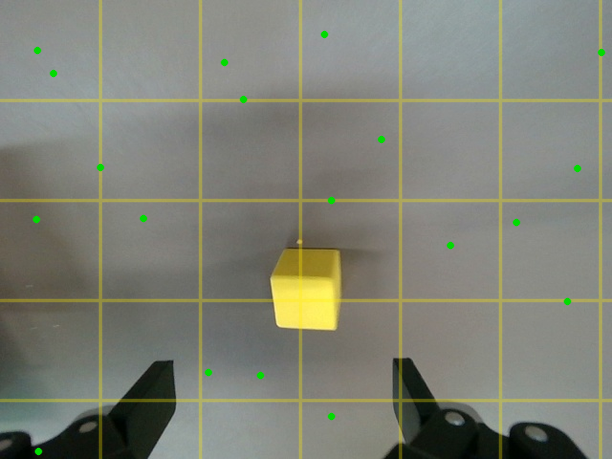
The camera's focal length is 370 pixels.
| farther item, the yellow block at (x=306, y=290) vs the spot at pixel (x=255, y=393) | spot at pixel (x=255, y=393) |
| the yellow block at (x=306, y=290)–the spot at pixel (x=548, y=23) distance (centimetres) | 23.7 |
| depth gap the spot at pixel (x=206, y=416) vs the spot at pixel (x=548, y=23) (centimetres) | 21.4 |
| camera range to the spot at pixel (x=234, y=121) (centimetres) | 29.0 |
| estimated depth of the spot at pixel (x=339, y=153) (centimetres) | 28.6 |
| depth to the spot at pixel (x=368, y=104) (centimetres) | 26.8 |
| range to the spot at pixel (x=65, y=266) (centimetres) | 38.3 |
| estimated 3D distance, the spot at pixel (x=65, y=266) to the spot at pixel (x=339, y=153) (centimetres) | 31.0 |
